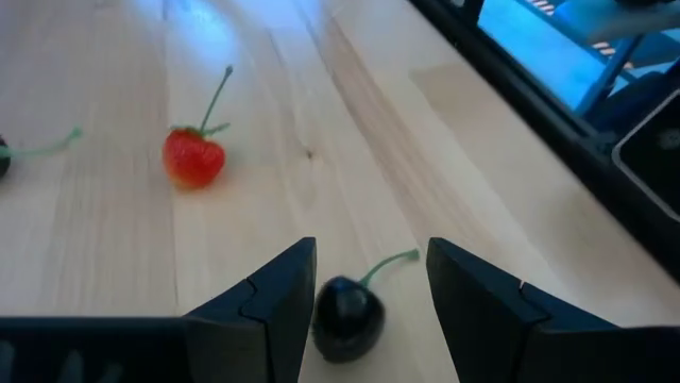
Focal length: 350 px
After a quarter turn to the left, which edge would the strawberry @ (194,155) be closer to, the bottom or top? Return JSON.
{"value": "bottom"}
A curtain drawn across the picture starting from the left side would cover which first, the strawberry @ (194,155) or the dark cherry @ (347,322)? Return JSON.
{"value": "the strawberry"}
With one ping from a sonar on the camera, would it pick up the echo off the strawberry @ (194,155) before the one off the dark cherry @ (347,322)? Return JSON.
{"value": "no"}
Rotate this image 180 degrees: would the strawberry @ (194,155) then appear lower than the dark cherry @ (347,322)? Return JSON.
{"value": "yes"}
